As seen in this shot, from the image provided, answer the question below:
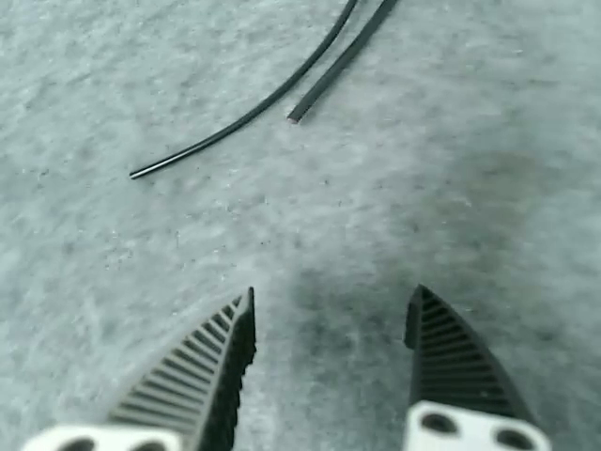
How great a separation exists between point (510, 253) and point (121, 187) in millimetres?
153

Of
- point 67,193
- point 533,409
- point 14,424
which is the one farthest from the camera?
point 67,193

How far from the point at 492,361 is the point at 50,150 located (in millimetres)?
192

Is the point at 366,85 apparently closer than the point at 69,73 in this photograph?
Yes

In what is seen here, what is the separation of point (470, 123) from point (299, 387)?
0.381ft

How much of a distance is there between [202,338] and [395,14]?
15.4 centimetres

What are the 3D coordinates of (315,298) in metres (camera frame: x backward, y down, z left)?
(-0.153, 0.026, -0.006)

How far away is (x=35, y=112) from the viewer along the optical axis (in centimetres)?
19.7

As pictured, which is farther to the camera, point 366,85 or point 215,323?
point 366,85

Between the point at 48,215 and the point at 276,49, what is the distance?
0.121 m

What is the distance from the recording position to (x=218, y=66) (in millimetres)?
187

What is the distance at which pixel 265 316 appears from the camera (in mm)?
154

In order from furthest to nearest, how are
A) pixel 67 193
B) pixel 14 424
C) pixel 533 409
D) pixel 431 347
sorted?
pixel 67 193 → pixel 14 424 → pixel 533 409 → pixel 431 347

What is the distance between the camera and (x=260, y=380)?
0.487ft

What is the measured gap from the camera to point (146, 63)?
194 millimetres

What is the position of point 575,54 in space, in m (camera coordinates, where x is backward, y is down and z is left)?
(-0.162, -0.066, -0.106)

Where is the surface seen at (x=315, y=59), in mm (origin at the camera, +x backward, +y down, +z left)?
(-175, -69, -7)

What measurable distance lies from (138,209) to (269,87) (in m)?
0.075

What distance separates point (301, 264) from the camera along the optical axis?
158 mm

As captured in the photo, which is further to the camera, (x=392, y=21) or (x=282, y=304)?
(x=392, y=21)

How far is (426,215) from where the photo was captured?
155 millimetres

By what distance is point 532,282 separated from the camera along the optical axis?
0.471 ft

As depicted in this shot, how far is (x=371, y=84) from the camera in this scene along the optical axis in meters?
0.173
